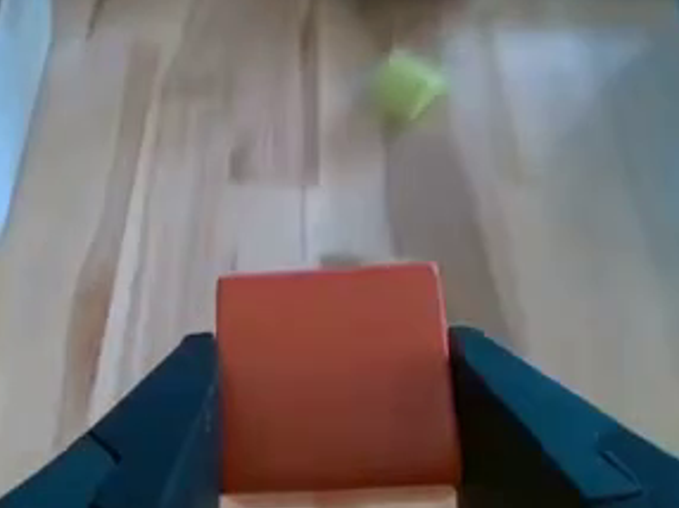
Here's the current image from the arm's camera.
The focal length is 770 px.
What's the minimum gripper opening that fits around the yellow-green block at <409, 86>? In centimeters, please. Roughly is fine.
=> about 3cm
